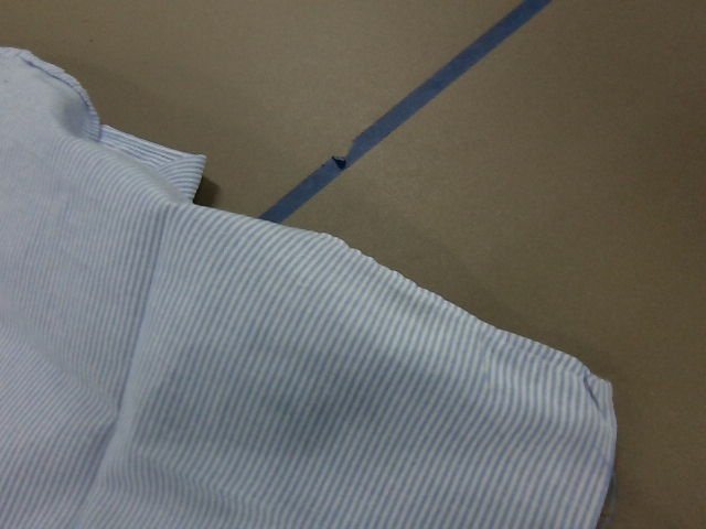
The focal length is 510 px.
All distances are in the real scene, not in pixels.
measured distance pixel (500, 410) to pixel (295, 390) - 6.3 cm
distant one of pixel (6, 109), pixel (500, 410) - Pixel (6, 109)
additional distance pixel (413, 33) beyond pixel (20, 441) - 5.0 cm
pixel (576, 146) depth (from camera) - 20.7 cm
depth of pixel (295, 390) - 16.2 cm
